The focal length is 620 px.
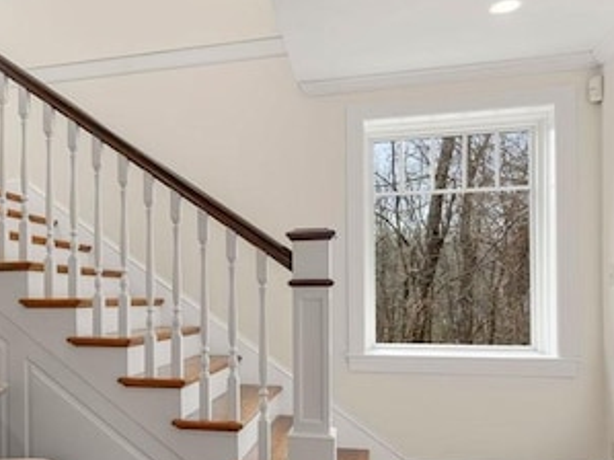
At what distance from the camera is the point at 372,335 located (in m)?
3.86

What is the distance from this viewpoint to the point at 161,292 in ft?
12.3

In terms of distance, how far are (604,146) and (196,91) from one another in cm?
227

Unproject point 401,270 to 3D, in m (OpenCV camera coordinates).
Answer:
(0.54, 0.26, 3.96)

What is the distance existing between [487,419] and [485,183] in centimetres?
137

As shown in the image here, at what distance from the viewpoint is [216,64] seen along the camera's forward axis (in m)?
3.90

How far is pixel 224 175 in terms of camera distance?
152 inches

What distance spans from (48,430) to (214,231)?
1607mm

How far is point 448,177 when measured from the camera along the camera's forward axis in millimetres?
4023

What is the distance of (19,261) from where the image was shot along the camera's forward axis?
2.75m

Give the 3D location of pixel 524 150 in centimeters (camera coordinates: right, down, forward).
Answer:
(120, -43, 400)

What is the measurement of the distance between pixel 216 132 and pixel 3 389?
2.14 m

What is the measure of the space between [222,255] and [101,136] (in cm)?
121

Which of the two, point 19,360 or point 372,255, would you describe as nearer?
point 19,360

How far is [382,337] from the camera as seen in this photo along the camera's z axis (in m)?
3.92

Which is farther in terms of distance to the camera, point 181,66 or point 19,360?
point 181,66

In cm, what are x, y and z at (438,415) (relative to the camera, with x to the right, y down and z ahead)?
(72, 107, 368)

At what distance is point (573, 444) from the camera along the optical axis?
3639 millimetres

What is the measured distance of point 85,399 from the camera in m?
2.64

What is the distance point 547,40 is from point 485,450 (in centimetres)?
219
